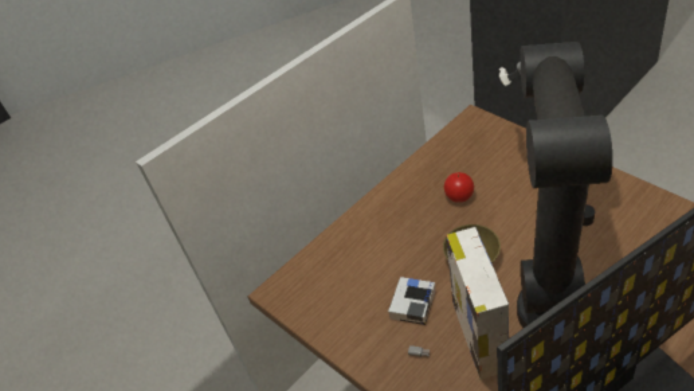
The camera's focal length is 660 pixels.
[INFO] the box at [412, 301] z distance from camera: 1.3 meters.
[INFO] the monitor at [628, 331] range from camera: 0.9 meters.
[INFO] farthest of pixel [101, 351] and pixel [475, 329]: Pixel [101, 351].
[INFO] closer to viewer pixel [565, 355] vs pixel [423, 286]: Pixel [565, 355].
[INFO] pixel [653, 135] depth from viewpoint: 2.5 meters.
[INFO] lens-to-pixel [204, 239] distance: 1.5 meters.
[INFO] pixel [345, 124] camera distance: 1.7 meters.
